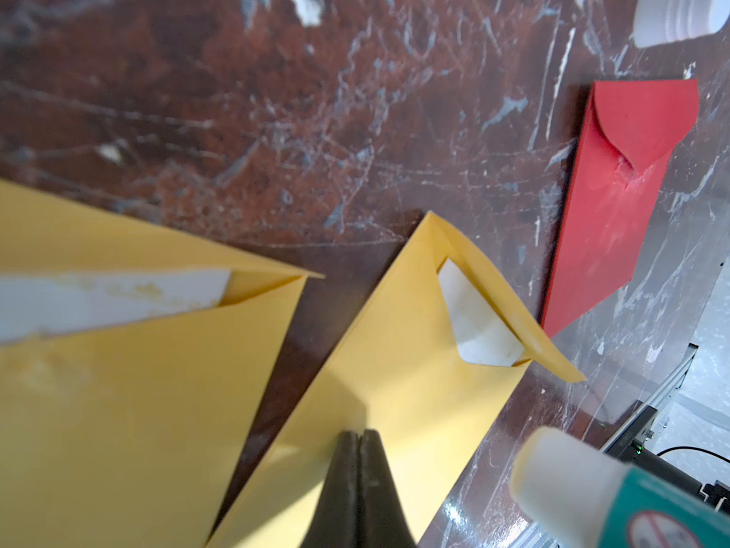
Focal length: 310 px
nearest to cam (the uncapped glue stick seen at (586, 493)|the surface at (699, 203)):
uncapped glue stick seen at (586, 493)
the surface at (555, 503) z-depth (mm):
68
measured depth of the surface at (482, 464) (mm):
164
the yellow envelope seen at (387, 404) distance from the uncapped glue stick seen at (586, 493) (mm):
52
